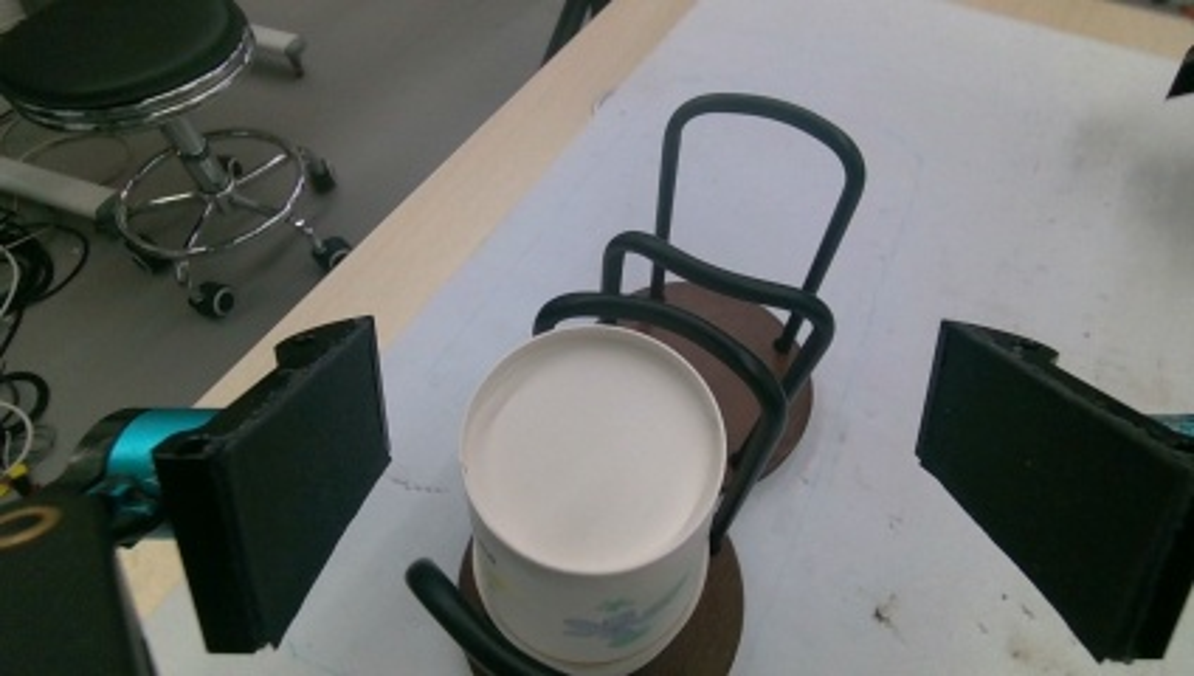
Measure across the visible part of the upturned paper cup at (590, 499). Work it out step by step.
True size ~ 4.8 cm
Edge pixels: (468, 499), (719, 499)
Apparent size = 719 - 468 = 251 px
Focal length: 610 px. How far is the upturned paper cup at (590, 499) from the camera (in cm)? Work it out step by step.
Depth = focal length * true size / apparent size = 610 * 4.8 / 251 = 11.7 cm
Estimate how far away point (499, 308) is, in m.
0.312
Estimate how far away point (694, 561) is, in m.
0.129
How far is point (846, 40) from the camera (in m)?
0.459
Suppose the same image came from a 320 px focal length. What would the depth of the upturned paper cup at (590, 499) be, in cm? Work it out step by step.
Depth = focal length * true size / apparent size = 320 * 4.8 / 251 = 6.1 cm
